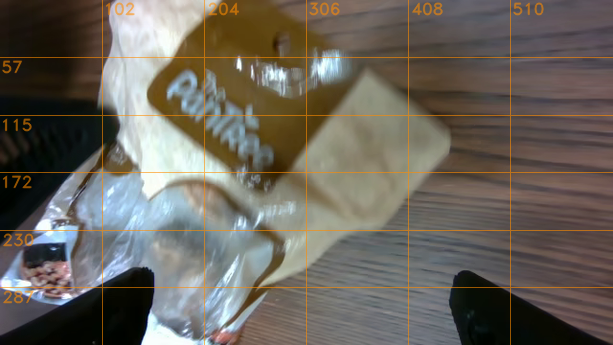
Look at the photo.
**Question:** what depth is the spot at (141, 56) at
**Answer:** I'd say 5.4 inches.

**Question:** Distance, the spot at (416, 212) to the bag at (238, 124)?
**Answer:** About 3.3 inches, straight-line.

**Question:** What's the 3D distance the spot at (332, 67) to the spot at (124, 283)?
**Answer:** I get 4.0 inches.

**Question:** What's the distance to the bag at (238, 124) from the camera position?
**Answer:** About 5.1 inches from the camera.

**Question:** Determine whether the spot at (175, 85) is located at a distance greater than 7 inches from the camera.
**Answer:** No.

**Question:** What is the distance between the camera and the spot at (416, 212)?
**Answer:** It's 5.3 inches away.

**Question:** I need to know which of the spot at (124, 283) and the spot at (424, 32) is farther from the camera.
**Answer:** I think the spot at (424, 32).

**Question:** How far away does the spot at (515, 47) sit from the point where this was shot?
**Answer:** It's roughly 4.2 inches from the lens.

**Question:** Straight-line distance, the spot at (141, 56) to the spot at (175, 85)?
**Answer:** I get 1.0 inches.

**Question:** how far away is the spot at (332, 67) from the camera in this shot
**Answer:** Depth: 4.9 inches.

